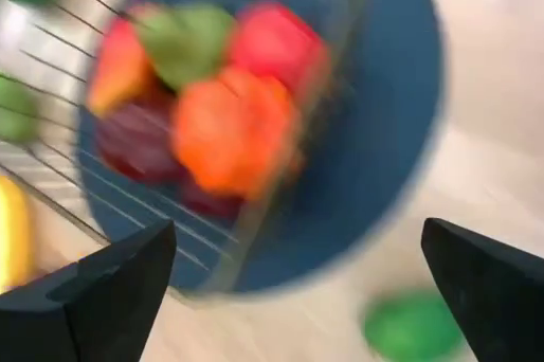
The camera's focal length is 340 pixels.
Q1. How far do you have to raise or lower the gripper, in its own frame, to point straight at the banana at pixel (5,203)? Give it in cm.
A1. 10.8 cm down

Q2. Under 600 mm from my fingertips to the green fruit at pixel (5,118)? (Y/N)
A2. Y

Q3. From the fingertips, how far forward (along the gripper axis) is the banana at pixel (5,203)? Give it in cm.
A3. 24.5 cm

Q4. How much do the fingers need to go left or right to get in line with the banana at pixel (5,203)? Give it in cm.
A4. 30.0 cm to the left

